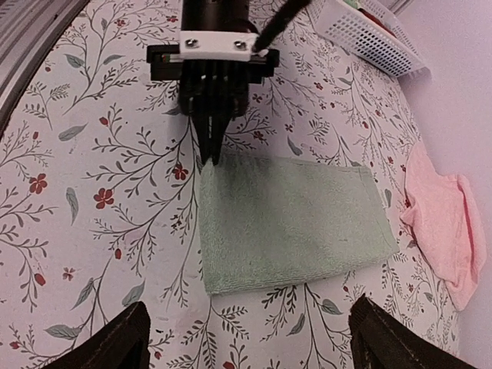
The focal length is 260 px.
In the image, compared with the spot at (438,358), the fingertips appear higher.
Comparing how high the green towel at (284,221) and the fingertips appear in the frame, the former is higher.
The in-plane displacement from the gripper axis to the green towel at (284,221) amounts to 4 cm right and 6 cm down.
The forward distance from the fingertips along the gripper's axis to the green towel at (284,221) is 15 cm.
